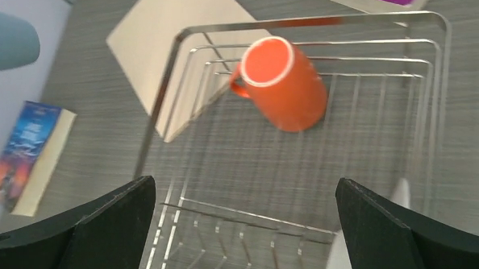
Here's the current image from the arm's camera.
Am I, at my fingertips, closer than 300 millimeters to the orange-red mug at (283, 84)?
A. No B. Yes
B. Yes

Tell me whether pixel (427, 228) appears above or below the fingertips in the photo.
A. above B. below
B. below

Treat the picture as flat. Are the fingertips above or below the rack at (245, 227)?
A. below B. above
B. above

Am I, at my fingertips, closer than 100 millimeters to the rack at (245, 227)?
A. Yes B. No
B. No

